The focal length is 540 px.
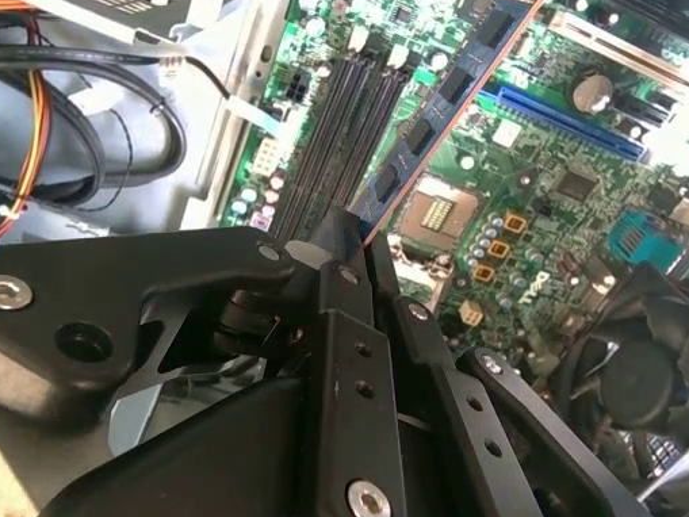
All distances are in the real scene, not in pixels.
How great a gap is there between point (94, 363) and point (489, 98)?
0.865 ft

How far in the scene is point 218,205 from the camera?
1.058 ft

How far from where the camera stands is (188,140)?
0.307 meters

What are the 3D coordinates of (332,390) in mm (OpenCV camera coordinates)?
(-2, 19, 78)

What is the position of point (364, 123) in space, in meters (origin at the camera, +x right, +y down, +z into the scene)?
(0.011, -0.072, 0.285)

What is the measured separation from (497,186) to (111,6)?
22.3cm

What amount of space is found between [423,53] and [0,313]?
0.253 metres

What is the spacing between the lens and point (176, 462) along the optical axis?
6.3 centimetres

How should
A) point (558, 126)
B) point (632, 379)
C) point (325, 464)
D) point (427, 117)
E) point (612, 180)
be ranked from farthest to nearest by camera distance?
1. point (612, 180)
2. point (558, 126)
3. point (632, 379)
4. point (427, 117)
5. point (325, 464)

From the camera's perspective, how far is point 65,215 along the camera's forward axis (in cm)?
26.8

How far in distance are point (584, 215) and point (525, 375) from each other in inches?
4.51

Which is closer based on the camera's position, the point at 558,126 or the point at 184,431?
the point at 184,431

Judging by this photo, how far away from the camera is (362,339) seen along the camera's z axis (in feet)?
0.310

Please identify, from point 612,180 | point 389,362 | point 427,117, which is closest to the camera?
point 389,362

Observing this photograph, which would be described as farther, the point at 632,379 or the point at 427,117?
the point at 632,379

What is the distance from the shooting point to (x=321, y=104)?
28.2 cm

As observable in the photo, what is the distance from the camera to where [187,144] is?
0.308 m

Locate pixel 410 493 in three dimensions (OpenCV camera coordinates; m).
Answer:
(0.009, 0.033, 0.076)

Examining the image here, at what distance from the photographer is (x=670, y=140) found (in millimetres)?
300

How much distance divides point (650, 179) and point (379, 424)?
0.299 metres

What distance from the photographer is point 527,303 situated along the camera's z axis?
0.353 m

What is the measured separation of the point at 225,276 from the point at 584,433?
252mm

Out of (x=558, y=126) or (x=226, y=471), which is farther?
(x=558, y=126)
